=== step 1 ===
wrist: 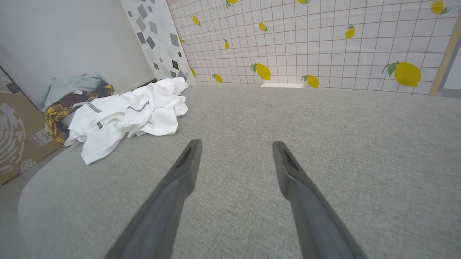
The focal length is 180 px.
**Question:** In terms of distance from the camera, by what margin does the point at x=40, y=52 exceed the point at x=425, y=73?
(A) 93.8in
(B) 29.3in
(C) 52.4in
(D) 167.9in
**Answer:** B

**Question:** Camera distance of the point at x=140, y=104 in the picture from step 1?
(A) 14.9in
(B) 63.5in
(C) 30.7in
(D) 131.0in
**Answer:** A

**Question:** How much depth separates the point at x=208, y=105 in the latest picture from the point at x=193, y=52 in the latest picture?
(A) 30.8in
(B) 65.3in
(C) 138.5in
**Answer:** A

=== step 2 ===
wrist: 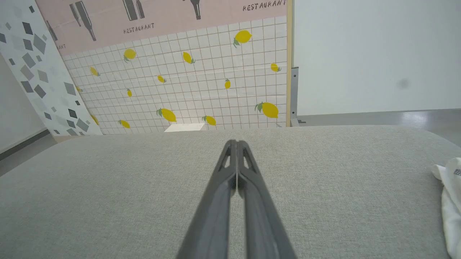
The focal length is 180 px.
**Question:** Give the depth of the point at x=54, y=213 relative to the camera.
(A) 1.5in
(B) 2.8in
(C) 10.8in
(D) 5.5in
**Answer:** C

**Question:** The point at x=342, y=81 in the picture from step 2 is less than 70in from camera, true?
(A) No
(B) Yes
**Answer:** B

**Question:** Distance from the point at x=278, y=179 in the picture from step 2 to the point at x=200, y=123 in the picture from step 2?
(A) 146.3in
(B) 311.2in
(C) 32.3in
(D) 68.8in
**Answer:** C

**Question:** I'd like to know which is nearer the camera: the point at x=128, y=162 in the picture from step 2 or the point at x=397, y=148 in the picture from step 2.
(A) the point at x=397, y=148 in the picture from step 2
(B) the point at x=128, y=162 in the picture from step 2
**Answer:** A

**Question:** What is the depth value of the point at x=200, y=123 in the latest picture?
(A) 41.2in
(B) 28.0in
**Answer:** A

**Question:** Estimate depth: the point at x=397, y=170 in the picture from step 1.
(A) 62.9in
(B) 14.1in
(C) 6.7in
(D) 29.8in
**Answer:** C

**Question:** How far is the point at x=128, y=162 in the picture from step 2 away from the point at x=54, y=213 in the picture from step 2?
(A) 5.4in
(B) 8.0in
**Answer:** A

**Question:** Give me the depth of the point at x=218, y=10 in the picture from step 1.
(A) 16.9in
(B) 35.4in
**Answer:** B

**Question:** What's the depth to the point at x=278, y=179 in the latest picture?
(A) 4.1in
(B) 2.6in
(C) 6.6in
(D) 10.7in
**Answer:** D

